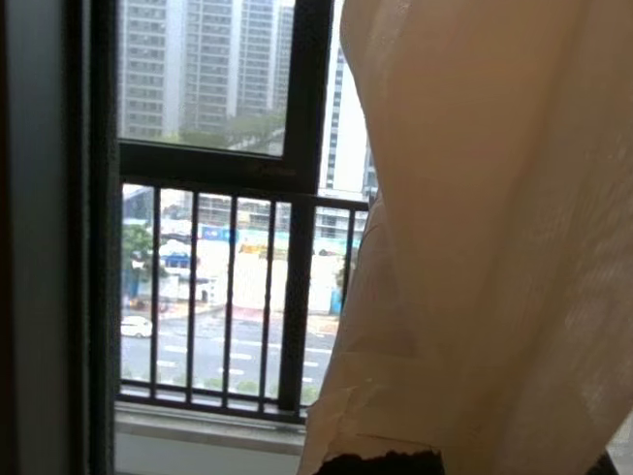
<question>How far are the surface at 270,251 and the surface at 303,370 from each other (metres)? Digits only.</question>
<answer>0.40</answer>
<question>Give me the depth of the surface at 176,164. Measure in metres. Digits only.</question>
<answer>1.88</answer>
<question>The surface at 270,251 — depth (metres)? Digits only.</question>
<answer>1.91</answer>
<question>What's the z-distance of the surface at 275,163 from the camera (metres)? Digits only.</question>
<answer>1.83</answer>
<question>At what distance from the camera does the surface at 303,370 appear (metres)? Digits only.</question>
<answer>1.99</answer>
<question>Estimate the camera's range to the surface at 286,472. Measure in metres. Digits only.</question>
<answer>2.00</answer>
<question>For the log: distance between the surface at 277,137 and the surface at 286,472 (metres)? Digits only.</question>
<answer>1.05</answer>
<question>Give me the range from the camera to the surface at 259,54. Measure in metres. Digits only.</question>
<answer>1.77</answer>
